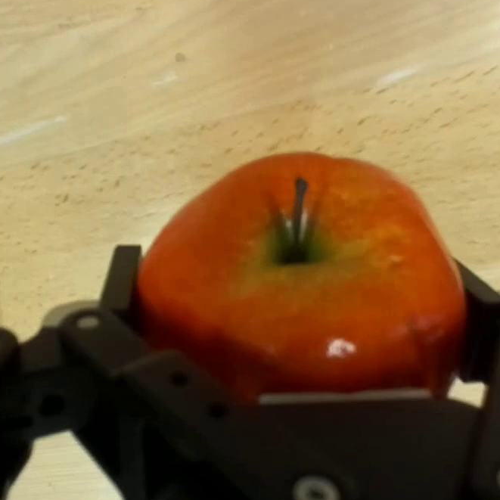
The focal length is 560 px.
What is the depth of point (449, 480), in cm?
7.5
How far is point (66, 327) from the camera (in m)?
0.11
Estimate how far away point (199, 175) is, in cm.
23.3
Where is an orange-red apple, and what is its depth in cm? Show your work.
Pixel: (297, 279)
Edge pixels: (137, 276), (458, 271)
Span in pixels = sqrt((458 - 137)**2 + (276 - 271)**2) = 321 px
Actual span ~ 7.3 cm
Distance = focal length * actual span / span in pixels = 560 * 7.3 / 321 = 12.7 cm
